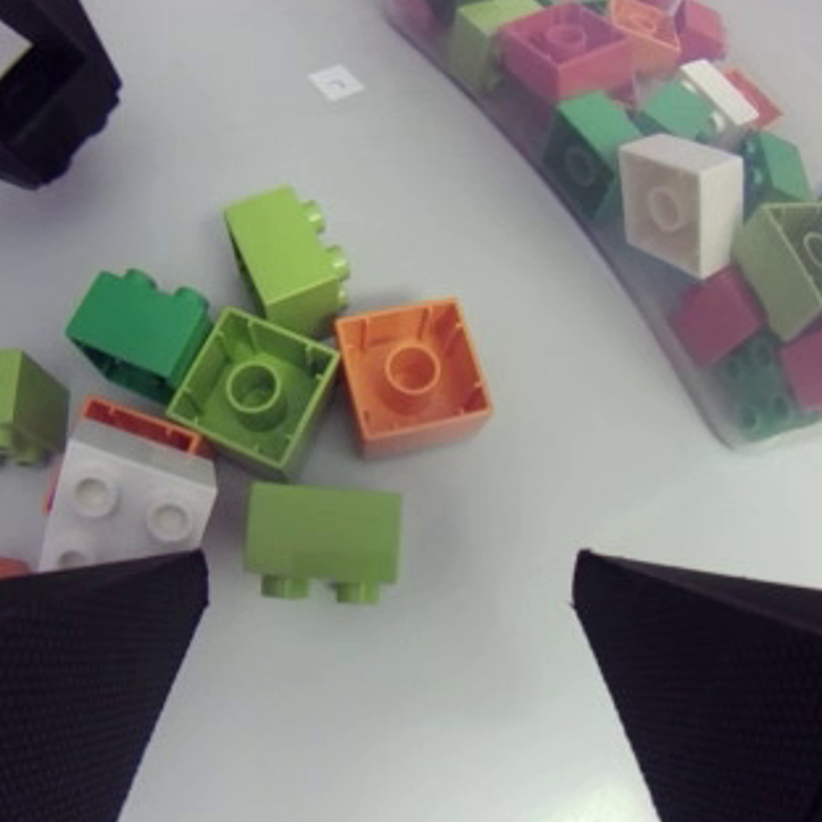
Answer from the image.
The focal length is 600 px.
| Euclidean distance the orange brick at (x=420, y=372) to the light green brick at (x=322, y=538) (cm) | 5.0 |
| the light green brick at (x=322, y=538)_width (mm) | 19 |
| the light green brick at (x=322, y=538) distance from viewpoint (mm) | 119 |
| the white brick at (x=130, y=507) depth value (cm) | 10.7 |
